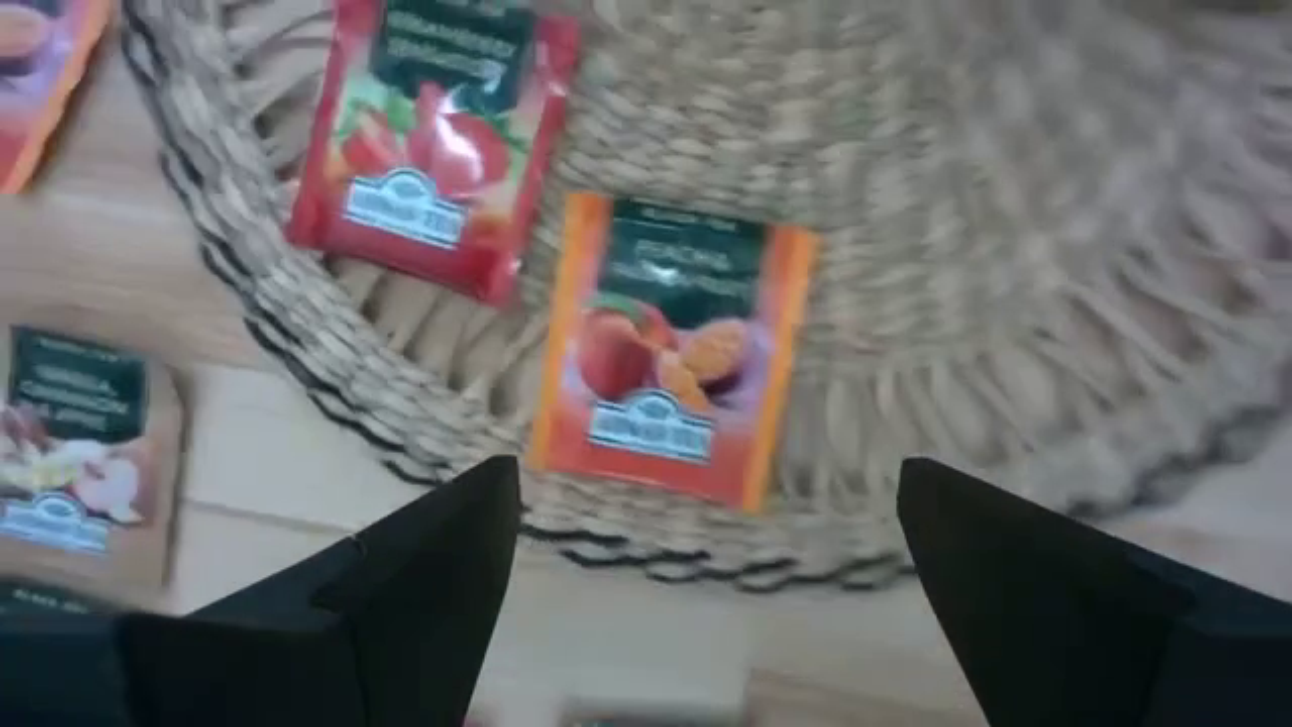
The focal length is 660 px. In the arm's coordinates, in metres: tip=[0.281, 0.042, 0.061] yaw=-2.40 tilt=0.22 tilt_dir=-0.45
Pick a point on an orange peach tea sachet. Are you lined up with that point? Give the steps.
Orange peach tea sachet: at (683, 281)
Spot straight below the gripper: (709, 398)
Error right in the image: about -0.008 m
Error up in the image: about 0.030 m
Image right, in the arm's axes = (cos(yaw), sin(yaw)) = (cos(-2.40), sin(-2.40)) = (-0.737, -0.675)
Image up, in the arm's axes = (-sin(yaw), cos(yaw)) = (0.675, -0.737)
Move = error right * image right + error up * image up = -0.008 * (-0.737, -0.675) + 0.030 * (0.675, -0.737) = (0.026, -0.017) m
New position = tip + move = (0.281, 0.042) + (0.026, -0.017) = (0.307, 0.025) m
Distance to move = sqrt(0.026^2 + (-0.017)^2) = 0.031 m
Lined up (within 0.02 m)? 0.031 >= 0.02, so no
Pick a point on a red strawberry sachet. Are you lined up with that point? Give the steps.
Red strawberry sachet: at (441, 108)
Spot straight below the gripper: (709, 398)
Error right in the image: about -0.070 m
Error up in the image: about 0.075 m
Image right, in the arm's axes = (cos(yaw), sin(yaw)) = (cos(-2.40), sin(-2.40)) = (-0.737, -0.675)
Image up, in the arm's axes = (-sin(yaw), cos(yaw)) = (0.675, -0.737)
Move = error right * image right + error up * image up = -0.070 * (-0.737, -0.675) + 0.075 * (0.675, -0.737) = (0.102, -0.008) m
New position = tip + move = (0.281, 0.042) + (0.102, -0.008) = (0.383, 0.034) m
Distance to move = sqrt(0.102^2 + (-0.008)^2) = 0.102 m
Lined up (within 0.02 m)? 0.102 >= 0.02, so no
